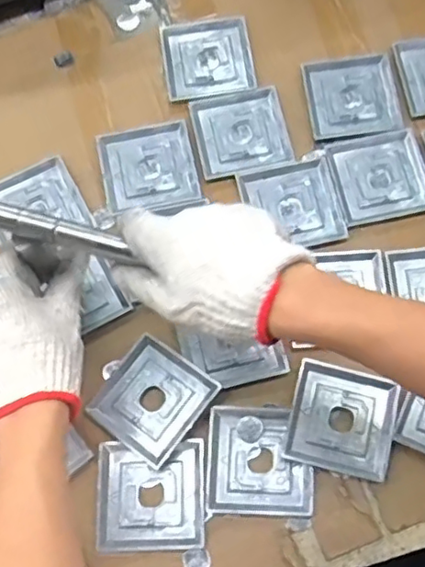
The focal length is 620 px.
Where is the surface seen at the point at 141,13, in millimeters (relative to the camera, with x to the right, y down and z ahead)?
(-75, -288, 714)

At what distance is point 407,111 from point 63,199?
1.152 ft

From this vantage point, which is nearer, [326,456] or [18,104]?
[326,456]

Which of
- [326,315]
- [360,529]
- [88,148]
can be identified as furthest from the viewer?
[88,148]

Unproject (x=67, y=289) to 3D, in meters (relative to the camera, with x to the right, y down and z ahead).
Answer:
(-0.116, 0.006, 0.510)

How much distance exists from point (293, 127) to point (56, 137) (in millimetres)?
239

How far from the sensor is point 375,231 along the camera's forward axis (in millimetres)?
593

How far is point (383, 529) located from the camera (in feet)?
1.624

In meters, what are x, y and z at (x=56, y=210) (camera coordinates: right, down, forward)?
(-0.149, -0.068, 0.620)

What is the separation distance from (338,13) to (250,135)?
0.183 meters

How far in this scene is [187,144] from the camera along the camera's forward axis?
64.2cm

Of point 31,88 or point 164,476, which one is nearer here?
point 164,476

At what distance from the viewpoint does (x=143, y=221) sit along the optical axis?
44.2cm

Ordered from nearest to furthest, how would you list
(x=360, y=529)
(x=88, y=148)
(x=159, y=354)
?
1. (x=360, y=529)
2. (x=159, y=354)
3. (x=88, y=148)

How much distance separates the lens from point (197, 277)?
0.411 meters

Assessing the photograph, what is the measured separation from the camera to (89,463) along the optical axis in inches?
20.94

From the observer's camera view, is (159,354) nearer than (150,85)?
Yes

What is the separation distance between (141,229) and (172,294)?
0.052m

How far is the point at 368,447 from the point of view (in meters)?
0.515

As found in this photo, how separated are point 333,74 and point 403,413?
359mm

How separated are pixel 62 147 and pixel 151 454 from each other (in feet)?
1.057

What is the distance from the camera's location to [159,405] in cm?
54.4

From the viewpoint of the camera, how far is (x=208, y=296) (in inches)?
16.04
